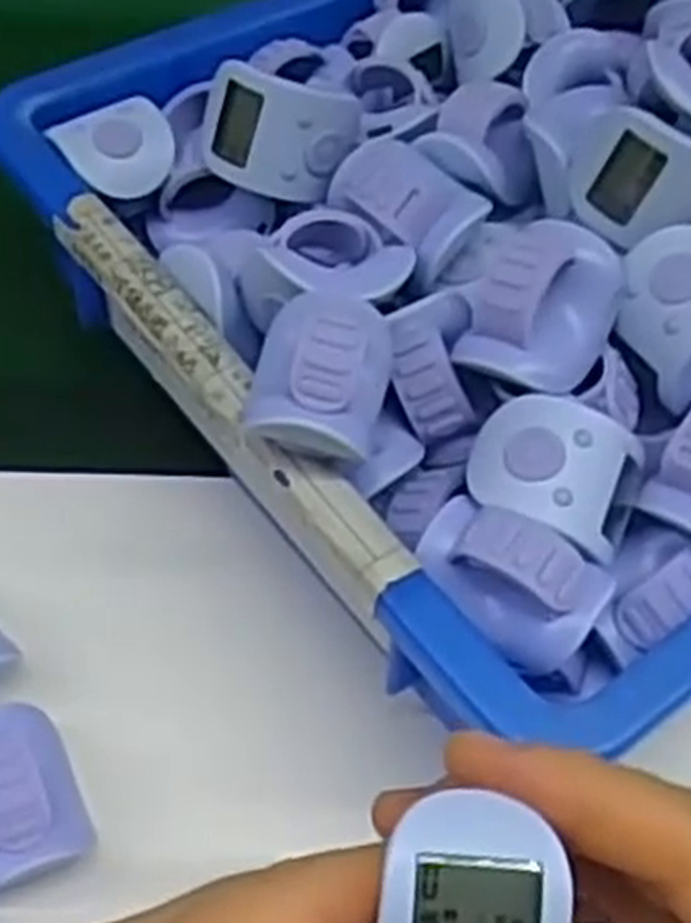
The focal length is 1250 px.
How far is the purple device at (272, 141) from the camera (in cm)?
33.9
